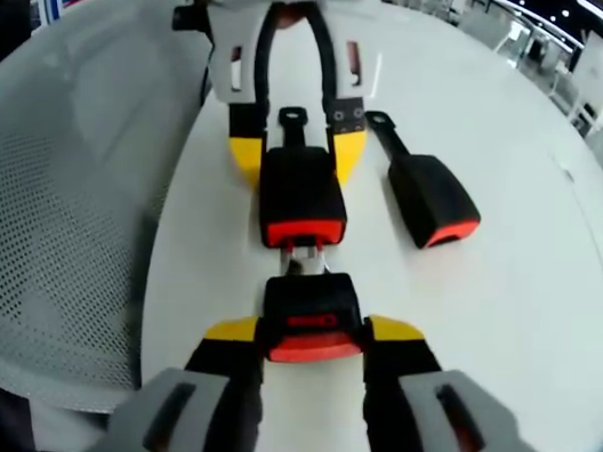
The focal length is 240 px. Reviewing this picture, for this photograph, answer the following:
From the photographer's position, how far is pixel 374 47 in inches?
4.09

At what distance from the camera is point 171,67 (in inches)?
7.95

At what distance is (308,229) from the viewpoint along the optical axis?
0.459 ft

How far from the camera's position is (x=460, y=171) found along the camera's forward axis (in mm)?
200

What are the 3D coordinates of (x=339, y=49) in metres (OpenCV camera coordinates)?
(0.021, -0.096, 0.105)

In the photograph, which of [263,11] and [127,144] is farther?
[127,144]

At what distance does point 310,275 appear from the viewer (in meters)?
0.130

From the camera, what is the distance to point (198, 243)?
0.155m

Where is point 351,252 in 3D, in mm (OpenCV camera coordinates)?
(33, 18, 157)

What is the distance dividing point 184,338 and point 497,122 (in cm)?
47.3

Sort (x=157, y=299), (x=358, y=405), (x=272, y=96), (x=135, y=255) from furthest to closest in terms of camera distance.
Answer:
(x=272, y=96) → (x=135, y=255) → (x=157, y=299) → (x=358, y=405)

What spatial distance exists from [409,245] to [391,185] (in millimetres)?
54

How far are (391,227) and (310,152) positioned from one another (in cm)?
8.0

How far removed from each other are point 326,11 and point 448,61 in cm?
53.1

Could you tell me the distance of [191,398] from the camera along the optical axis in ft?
0.160

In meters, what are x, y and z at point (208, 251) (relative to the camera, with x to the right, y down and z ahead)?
(-0.062, 0.018, 0.153)

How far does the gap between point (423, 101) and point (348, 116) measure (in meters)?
0.214

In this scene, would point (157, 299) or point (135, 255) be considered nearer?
point (157, 299)

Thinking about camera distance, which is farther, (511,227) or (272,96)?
(272,96)

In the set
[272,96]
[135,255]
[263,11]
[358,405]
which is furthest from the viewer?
[272,96]

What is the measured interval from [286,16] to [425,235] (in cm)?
16.9

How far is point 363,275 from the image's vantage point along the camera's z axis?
0.489 feet

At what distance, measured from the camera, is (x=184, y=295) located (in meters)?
0.137
